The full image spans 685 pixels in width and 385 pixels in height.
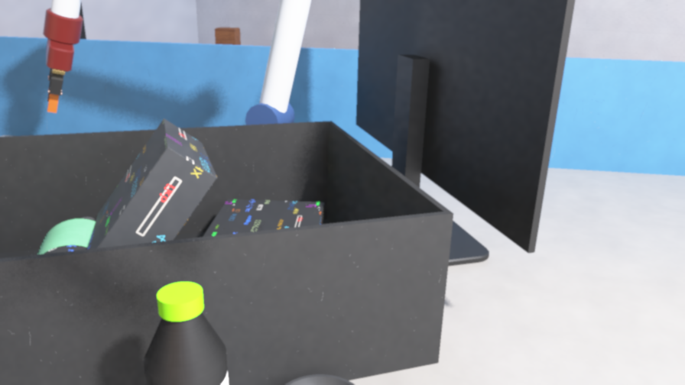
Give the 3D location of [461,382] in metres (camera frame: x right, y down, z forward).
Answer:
(0.119, 0.190, 0.546)

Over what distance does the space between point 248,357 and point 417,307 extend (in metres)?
0.169

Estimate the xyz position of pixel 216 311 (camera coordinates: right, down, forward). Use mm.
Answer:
(-109, 103, 473)

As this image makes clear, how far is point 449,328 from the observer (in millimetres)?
633

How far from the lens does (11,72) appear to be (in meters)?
1.333

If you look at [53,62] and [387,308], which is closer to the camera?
[387,308]

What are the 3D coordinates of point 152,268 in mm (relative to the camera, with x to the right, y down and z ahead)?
(-154, 62, 442)

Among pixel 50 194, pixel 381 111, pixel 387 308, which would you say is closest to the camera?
pixel 387 308

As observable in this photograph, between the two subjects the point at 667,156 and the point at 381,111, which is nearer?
the point at 381,111

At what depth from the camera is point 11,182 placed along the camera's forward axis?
75.2 centimetres

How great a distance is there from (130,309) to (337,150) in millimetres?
447

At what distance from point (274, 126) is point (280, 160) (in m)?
0.055

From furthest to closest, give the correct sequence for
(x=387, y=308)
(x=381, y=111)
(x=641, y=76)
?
1. (x=641, y=76)
2. (x=381, y=111)
3. (x=387, y=308)

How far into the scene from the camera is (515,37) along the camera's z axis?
55.9 cm

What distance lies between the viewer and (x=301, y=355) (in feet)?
1.695

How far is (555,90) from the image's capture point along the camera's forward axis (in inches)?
20.06

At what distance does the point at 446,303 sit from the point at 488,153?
0.196m

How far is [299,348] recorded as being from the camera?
513 millimetres

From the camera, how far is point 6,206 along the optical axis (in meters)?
0.760

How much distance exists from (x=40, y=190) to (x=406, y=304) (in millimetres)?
550

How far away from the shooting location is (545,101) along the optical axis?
521 mm

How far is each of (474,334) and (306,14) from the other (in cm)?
54.4

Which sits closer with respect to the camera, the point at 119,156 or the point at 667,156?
the point at 119,156
